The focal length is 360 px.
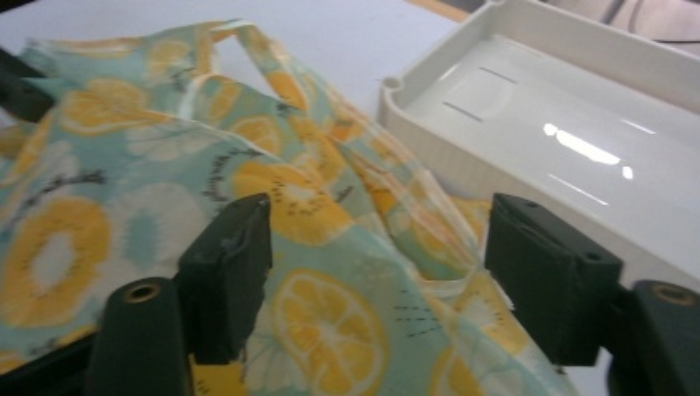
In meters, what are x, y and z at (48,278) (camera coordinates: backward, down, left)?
(-0.130, 0.029, 0.110)

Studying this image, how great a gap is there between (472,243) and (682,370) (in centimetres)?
13.1

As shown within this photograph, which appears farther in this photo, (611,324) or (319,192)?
(319,192)

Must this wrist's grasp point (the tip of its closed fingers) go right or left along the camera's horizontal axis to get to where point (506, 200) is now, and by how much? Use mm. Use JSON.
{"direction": "right", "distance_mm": 32}

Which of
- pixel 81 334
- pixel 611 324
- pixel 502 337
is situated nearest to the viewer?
pixel 611 324

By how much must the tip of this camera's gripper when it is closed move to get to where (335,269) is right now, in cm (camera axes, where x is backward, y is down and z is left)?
(-1.1, 1.8, 1.3)

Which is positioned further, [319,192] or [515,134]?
[515,134]

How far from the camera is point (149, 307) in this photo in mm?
60

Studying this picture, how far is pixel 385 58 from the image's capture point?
0.334 meters

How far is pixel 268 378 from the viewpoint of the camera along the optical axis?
0.140 m

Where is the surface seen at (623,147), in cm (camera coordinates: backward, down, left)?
(-27.3, -3.8, -21.0)

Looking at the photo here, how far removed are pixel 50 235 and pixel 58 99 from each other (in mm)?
108

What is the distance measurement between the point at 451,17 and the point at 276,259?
36.5 cm

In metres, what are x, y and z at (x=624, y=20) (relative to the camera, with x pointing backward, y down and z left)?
(-1.467, -0.730, -1.135)

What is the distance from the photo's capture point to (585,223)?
7.70 inches

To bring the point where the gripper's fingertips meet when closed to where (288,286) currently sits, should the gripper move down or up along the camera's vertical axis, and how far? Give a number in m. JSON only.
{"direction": "down", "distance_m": 0.027}

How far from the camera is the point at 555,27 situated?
1.057 ft

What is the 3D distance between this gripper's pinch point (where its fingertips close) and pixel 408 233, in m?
0.083

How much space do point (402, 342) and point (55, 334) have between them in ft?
0.384

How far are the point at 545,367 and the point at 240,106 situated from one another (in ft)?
0.622

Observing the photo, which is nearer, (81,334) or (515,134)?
(81,334)

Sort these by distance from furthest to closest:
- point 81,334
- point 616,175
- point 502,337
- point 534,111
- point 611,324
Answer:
point 534,111, point 616,175, point 502,337, point 81,334, point 611,324

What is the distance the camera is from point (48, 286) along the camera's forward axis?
129 mm

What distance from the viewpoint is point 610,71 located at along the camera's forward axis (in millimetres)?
314

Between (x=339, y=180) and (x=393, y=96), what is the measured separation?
8.2cm

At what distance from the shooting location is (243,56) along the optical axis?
0.330m

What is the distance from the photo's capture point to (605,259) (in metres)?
0.067
